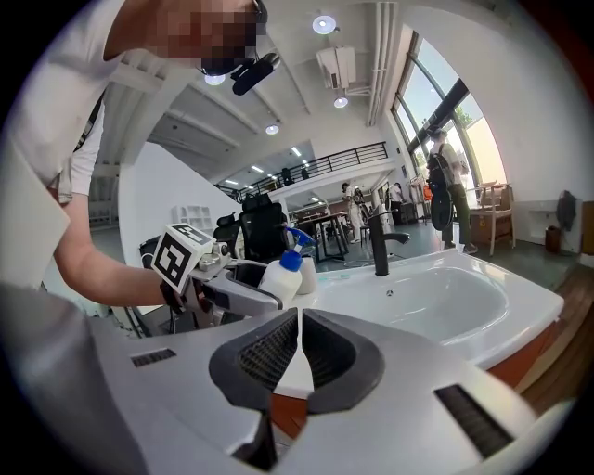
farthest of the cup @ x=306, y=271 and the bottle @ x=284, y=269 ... the cup
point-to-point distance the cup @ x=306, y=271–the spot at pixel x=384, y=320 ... 0.8 feet
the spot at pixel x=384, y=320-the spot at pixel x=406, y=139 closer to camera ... the spot at pixel x=384, y=320
